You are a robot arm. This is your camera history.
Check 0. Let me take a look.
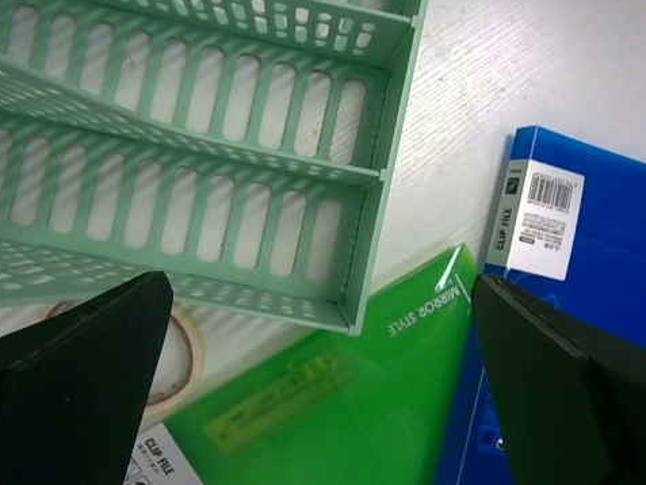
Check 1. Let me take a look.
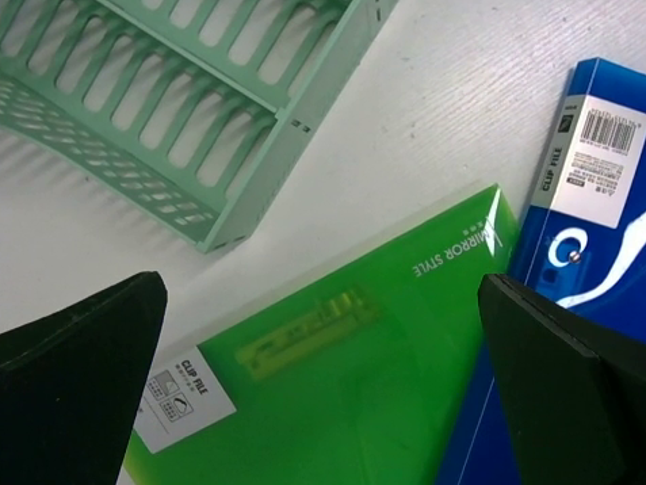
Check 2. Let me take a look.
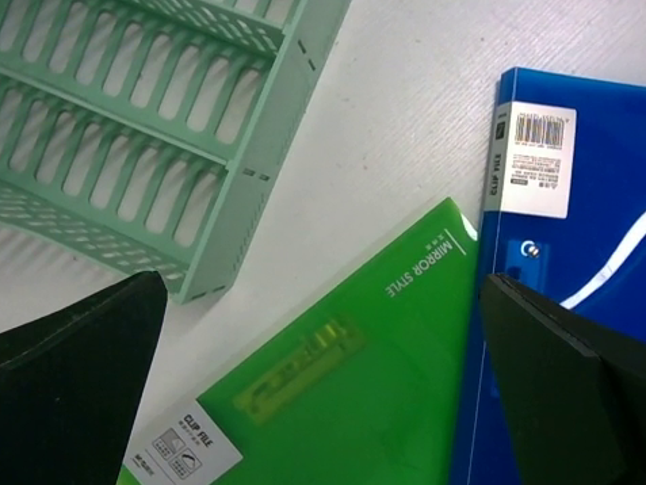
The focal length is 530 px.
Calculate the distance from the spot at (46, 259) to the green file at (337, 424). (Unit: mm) 244 mm.
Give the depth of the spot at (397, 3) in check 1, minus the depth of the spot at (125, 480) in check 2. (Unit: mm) -51 mm.
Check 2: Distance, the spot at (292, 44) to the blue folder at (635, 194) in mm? 228 mm.
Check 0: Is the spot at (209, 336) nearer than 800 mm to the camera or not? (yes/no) Yes.
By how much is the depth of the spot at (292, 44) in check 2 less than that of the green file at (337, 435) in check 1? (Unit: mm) 69 mm.
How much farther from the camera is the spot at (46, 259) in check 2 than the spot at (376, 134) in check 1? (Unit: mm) 59 mm.
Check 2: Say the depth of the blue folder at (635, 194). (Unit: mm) 320 mm.
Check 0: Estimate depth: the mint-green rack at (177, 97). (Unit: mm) 339 mm.
